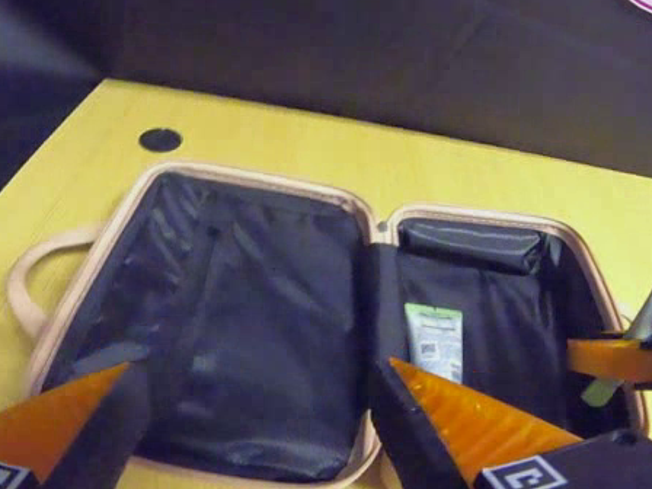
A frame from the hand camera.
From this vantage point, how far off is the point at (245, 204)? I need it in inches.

approx. 16.9 in

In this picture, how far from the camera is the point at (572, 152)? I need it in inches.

approx. 25.3 in

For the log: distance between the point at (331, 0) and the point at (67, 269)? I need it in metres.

approx. 0.412 m

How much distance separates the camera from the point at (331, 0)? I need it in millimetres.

approx. 434 mm

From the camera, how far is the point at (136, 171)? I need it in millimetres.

approx. 493 mm

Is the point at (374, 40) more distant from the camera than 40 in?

no

